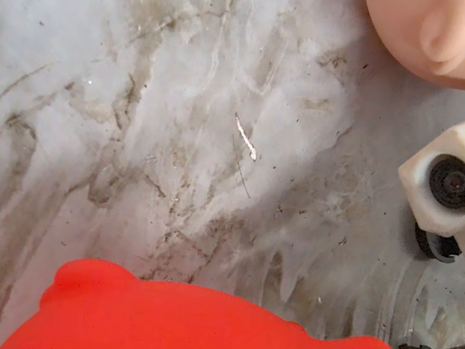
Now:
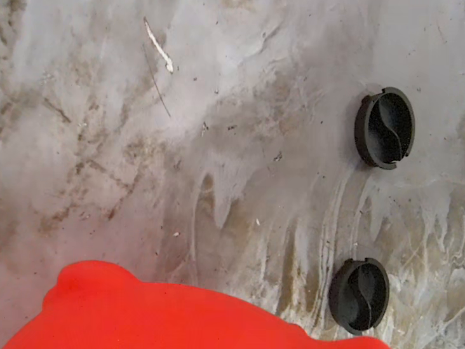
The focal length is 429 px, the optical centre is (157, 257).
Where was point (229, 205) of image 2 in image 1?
[295, 281]
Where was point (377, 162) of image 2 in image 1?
[435, 254]
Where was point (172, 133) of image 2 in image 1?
[250, 212]
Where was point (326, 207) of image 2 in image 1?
[384, 292]
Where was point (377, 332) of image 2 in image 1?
out of view
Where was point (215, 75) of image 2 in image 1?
[292, 165]
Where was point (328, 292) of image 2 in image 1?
out of view
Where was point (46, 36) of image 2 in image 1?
[153, 124]
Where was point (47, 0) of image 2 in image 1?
[158, 95]
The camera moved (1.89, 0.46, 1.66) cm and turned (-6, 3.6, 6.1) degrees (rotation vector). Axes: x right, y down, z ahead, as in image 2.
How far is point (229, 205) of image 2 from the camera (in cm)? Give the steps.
Match in image 1: (295, 281)
Lens distortion: small
Corrected for the turn = (295, 281) rotated by (6, -3.6, -6.1) degrees = (265, 223)
Shift in x = 265 - 229 = 36 px
Pixels from centre = 265 - 157 = 108 px
Depth = (focal length * move right - pixels from centre * move ahead) / shift = (429 * 1.89 - 108 * 1.66) / 36 = (810.81 - 179.28) / 36 = 631.53 / 36 = 17.5 cm
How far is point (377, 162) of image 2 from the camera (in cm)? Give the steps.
Match in image 1: (435, 254)
Lens distortion: small, but non-square pixels can throw off triangulation
Estimated depth ~ 20.4 cm
